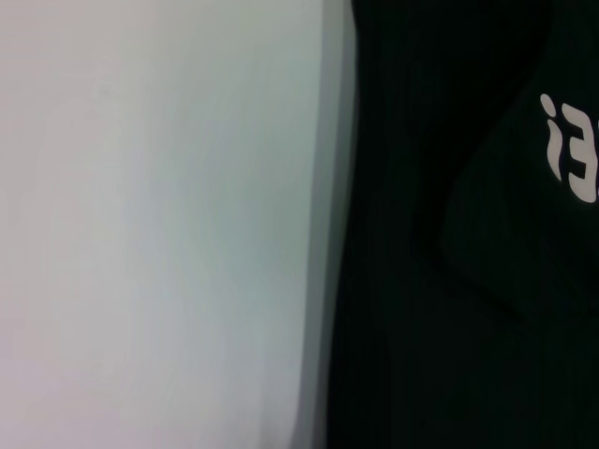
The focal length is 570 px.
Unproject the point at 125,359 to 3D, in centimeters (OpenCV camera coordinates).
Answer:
(-4.5, 3.6, 15.6)

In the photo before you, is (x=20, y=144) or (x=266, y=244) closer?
(x=20, y=144)

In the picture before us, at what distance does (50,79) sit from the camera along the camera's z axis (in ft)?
0.501

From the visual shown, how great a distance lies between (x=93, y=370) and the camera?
5.92 inches

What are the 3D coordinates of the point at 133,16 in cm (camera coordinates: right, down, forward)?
(-4.7, -6.2, 16.9)

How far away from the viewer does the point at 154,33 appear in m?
0.172

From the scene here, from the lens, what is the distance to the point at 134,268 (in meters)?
0.160

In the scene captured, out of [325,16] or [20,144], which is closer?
[20,144]

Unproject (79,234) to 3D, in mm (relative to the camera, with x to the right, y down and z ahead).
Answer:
(-57, 2, 152)

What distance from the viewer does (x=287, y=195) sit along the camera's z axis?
194mm

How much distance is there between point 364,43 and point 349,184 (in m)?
0.058

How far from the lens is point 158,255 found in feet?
0.539

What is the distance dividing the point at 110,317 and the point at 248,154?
0.221 feet

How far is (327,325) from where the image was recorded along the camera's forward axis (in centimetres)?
19.9

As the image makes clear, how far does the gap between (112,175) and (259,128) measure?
0.054 meters

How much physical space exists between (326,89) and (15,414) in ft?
0.472

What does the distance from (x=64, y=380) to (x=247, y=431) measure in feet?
0.190

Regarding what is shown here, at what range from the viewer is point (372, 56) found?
0.743ft

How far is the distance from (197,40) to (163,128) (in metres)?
0.032

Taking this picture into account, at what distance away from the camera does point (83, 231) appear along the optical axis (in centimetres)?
15.3

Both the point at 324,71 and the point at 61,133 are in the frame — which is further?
the point at 324,71
